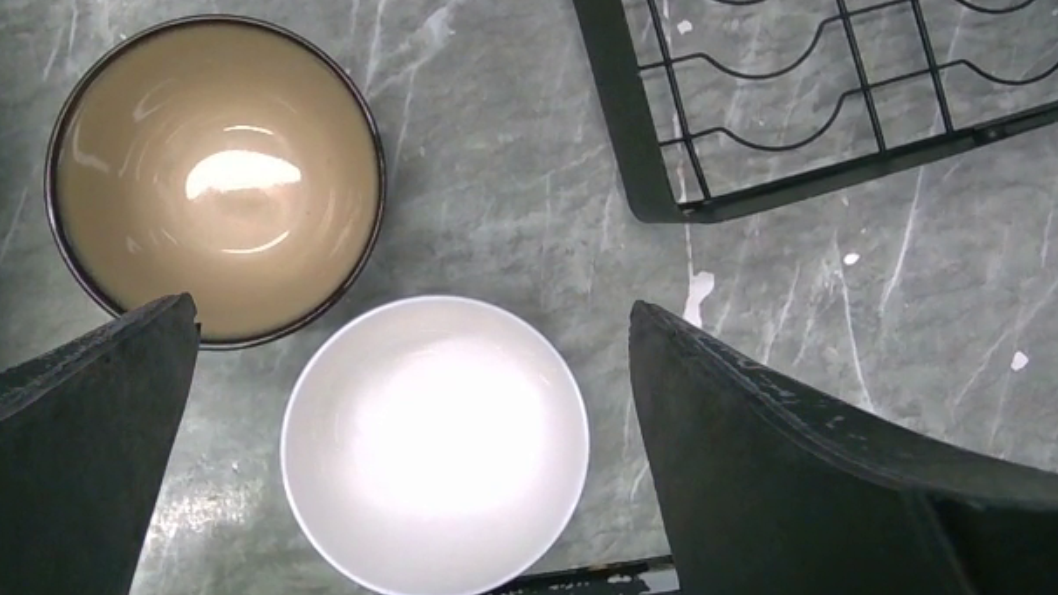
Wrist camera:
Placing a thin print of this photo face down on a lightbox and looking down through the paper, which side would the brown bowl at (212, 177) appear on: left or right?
right
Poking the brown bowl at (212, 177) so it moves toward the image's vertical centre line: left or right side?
left
